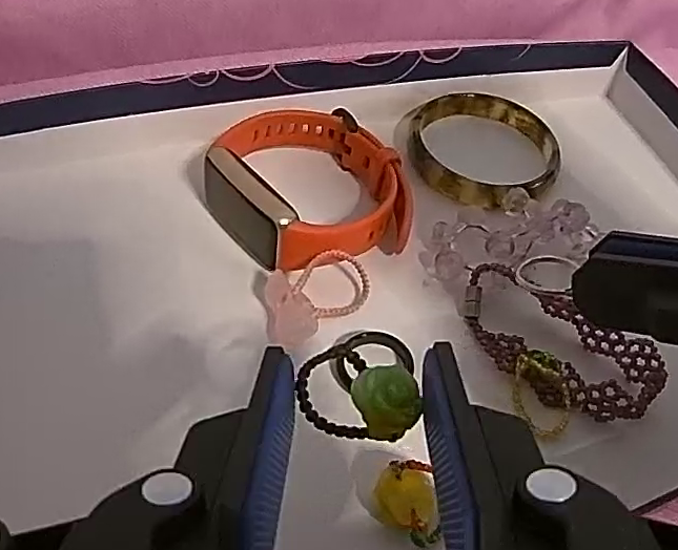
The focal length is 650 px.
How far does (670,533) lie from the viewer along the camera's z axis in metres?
0.075

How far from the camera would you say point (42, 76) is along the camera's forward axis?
27.0cm

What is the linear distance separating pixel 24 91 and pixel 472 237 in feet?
0.628

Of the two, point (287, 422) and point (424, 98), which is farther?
point (424, 98)

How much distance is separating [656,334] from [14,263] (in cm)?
19.2

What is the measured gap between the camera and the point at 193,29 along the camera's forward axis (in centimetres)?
27.8

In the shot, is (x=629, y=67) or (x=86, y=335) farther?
(x=629, y=67)

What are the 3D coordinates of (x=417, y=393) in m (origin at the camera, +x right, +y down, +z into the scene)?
(0.015, 0.023, 0.125)

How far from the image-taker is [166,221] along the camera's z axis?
21.4cm

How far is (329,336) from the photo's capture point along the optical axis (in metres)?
0.192

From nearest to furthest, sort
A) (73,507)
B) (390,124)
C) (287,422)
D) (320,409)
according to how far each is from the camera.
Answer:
(287,422) → (73,507) → (320,409) → (390,124)

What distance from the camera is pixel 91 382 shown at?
175 mm

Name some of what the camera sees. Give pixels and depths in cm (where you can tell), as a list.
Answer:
- orange watch (317, 197): 22.6 cm
- green bead (386, 402): 12.3 cm
- yellow pendant (402, 496): 15.4 cm
- tortoiseshell bangle (480, 155)
- pink ring (317, 292)
- purple braided bracelet (601, 365)

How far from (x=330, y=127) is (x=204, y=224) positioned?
0.059 meters

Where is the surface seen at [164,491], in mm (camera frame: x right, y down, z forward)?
(-23, 30, 81)

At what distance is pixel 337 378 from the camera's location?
0.182 metres

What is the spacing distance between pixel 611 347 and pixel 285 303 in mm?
101

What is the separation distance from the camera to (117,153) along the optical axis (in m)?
0.231
